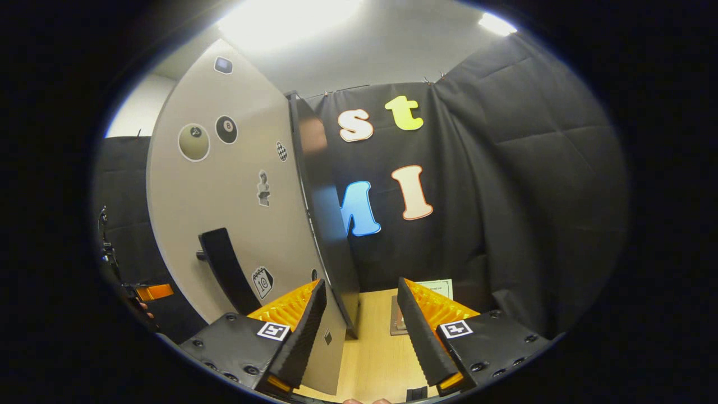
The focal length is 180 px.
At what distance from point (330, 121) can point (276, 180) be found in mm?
301

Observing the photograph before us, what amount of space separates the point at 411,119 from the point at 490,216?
0.935 ft

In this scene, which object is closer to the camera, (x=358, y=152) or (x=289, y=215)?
(x=289, y=215)

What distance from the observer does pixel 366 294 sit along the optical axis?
329 millimetres

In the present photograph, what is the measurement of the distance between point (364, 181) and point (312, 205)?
20.9cm

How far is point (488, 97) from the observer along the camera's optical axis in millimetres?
194

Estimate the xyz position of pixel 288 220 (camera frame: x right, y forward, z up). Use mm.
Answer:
(-53, 125, -12)

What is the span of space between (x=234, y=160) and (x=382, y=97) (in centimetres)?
40.5

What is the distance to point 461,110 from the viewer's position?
0.885 feet

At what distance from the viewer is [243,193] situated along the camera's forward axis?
8.3 cm

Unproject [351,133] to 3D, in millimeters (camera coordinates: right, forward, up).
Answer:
(-18, 352, 175)

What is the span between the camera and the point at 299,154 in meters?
0.152

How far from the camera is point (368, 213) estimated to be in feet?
1.147

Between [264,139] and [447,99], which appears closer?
[264,139]

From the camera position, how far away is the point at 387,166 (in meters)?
0.355

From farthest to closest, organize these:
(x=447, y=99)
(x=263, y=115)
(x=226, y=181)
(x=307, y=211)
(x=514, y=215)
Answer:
1. (x=447, y=99)
2. (x=514, y=215)
3. (x=307, y=211)
4. (x=263, y=115)
5. (x=226, y=181)

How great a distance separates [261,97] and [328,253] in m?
0.172

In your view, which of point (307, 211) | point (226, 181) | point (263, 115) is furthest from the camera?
point (307, 211)

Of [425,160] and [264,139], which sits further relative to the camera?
[425,160]

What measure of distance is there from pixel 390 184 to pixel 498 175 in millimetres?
212

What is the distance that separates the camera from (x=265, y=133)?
0.354ft

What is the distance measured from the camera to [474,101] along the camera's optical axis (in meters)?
0.230

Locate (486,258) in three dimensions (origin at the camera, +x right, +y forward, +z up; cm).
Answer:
(24.2, 26.8, -11.4)
